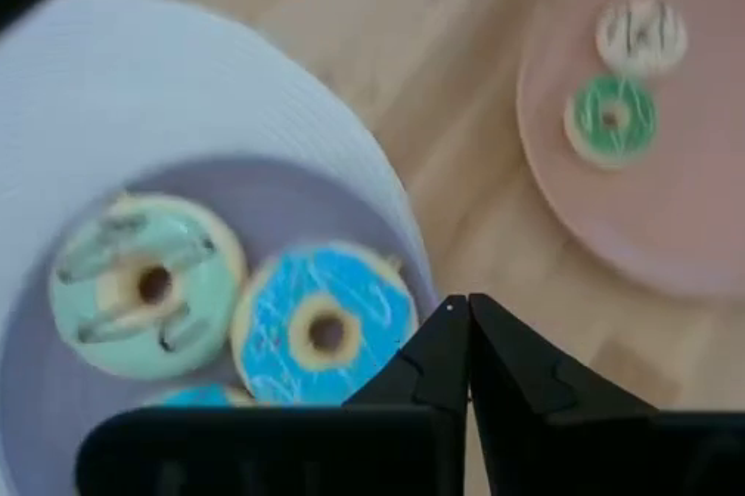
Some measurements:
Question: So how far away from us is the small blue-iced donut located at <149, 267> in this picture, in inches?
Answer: about 8.6 in

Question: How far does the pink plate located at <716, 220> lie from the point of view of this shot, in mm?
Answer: about 261 mm

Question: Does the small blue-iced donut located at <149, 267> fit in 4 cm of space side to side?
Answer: no

